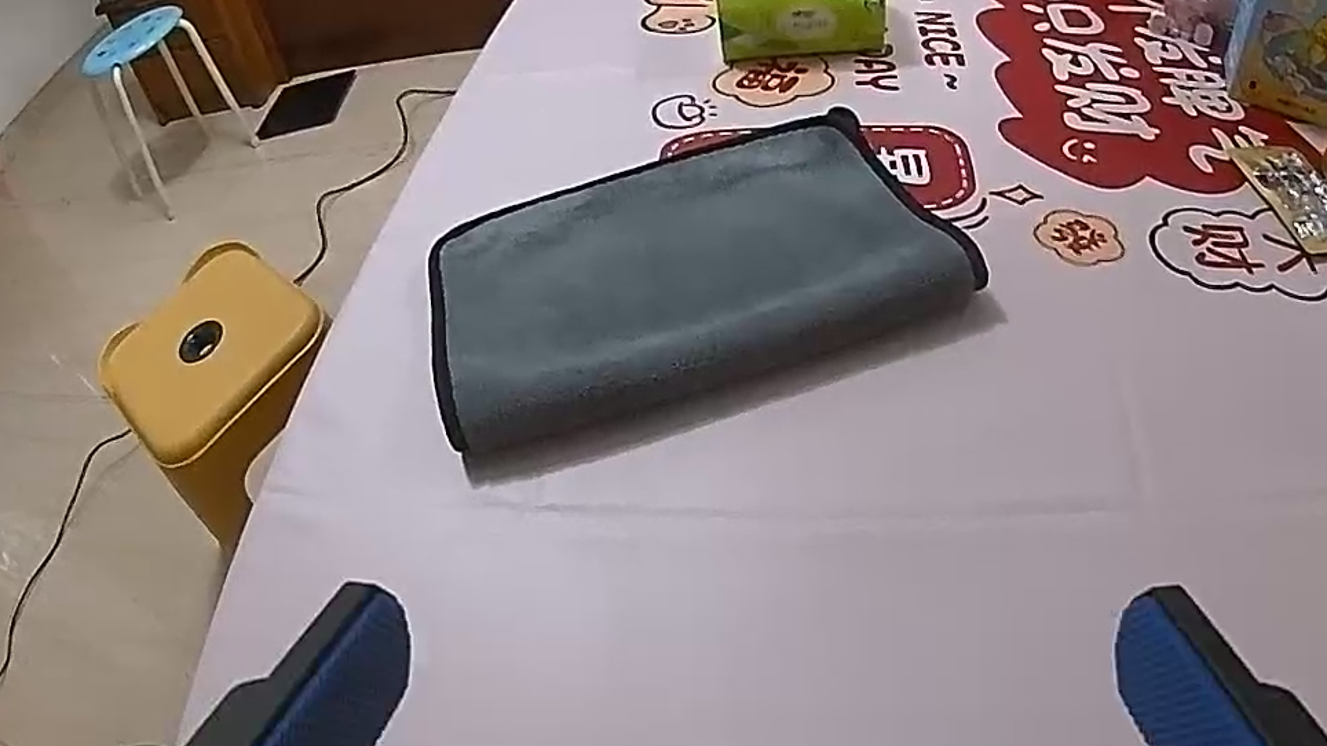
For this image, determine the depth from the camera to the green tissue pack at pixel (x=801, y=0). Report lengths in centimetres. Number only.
61.1

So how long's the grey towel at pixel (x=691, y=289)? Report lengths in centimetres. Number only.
29.7

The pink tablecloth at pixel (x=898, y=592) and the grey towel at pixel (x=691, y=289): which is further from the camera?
grey towel

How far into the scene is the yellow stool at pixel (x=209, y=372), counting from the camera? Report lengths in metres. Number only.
0.885

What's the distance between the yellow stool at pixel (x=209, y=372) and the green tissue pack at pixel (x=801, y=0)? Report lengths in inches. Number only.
31.9

